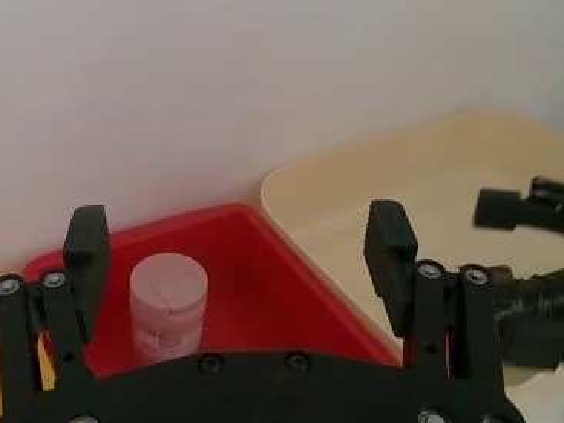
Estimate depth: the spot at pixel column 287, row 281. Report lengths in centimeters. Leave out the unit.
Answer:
45.3
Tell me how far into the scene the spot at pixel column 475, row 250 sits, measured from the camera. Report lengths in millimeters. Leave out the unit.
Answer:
623
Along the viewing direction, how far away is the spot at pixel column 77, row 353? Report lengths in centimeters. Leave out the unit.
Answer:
13.5
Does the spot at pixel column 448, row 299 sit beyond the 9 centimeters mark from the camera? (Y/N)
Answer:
Y.
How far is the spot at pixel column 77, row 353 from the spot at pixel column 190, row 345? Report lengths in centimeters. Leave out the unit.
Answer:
28.1
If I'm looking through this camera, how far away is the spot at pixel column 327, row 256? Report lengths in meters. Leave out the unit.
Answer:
0.578
